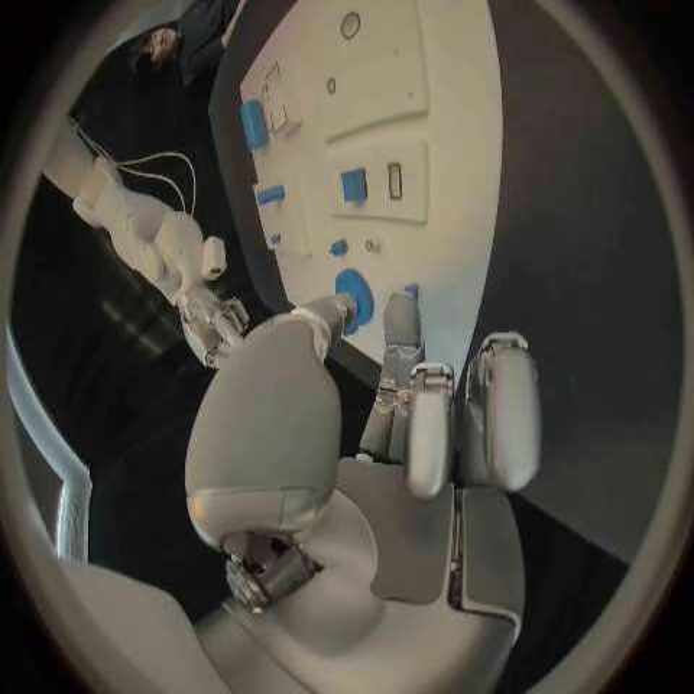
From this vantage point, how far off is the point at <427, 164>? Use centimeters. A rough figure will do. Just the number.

11

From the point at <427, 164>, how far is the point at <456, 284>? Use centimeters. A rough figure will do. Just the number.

8

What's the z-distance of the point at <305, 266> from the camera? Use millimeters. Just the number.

308

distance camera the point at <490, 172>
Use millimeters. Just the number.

89

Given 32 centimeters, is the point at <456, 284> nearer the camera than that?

yep

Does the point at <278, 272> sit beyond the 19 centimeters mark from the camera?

yep

